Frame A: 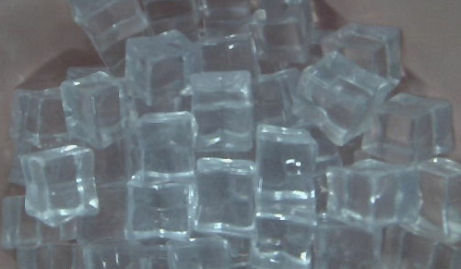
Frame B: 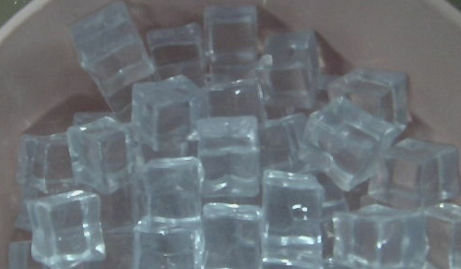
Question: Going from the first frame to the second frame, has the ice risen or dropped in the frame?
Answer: dropped

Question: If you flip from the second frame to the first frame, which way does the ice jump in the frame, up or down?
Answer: up

